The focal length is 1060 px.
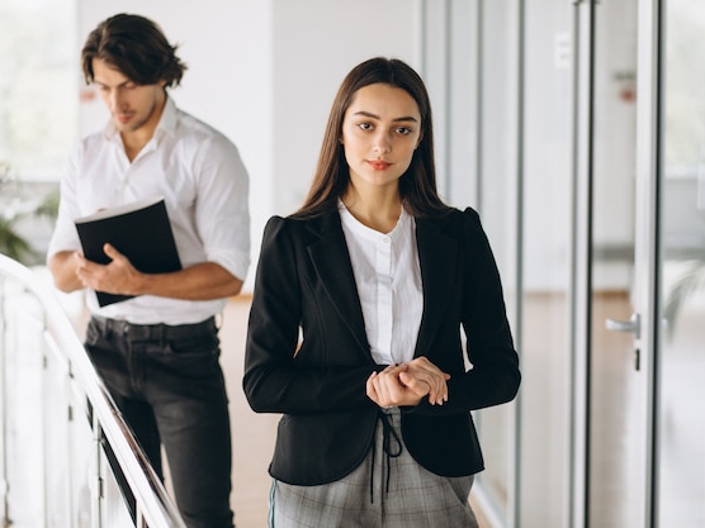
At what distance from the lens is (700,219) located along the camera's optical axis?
2.18 m

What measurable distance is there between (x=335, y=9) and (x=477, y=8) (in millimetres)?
5347

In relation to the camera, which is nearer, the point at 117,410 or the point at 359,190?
the point at 359,190

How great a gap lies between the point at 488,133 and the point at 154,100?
1.98 metres

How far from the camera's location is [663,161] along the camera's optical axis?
2413 millimetres

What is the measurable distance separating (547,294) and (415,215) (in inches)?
73.9

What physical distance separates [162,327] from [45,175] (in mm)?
10627

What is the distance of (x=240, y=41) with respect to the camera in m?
10.7

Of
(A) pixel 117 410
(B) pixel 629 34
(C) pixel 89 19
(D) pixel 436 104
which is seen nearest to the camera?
(A) pixel 117 410

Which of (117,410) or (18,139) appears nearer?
(117,410)

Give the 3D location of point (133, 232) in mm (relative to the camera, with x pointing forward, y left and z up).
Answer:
(2677, 553, 80)

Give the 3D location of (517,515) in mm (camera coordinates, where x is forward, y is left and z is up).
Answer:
(3967, -623, -949)

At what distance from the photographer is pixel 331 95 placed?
9.80 m

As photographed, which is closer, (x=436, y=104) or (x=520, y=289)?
(x=520, y=289)

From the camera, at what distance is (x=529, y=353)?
380 cm

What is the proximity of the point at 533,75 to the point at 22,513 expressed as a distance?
2767mm

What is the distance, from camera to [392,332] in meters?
1.71

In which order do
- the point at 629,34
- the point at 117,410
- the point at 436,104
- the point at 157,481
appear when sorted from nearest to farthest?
1. the point at 157,481
2. the point at 117,410
3. the point at 629,34
4. the point at 436,104

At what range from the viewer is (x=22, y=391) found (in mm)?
4627

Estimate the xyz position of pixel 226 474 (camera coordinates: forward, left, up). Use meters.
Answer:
(2.90, 0.35, -0.58)

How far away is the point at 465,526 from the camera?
1744mm

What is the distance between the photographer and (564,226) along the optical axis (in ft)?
10.9

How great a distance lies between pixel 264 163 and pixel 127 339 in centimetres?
822
